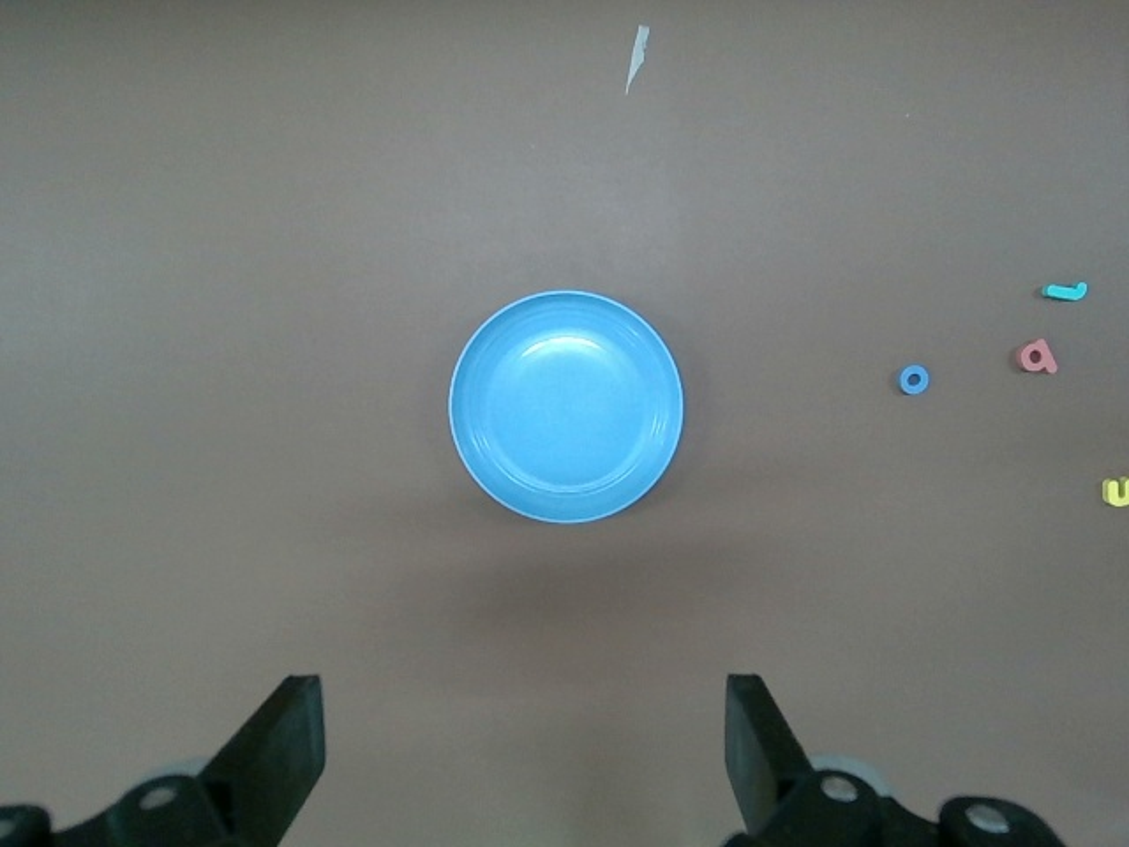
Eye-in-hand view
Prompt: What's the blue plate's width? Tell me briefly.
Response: The breadth of the blue plate is about 19.5cm.

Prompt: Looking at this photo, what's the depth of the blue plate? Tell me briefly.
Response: Looking through the camera, the blue plate is about 58.9cm away.

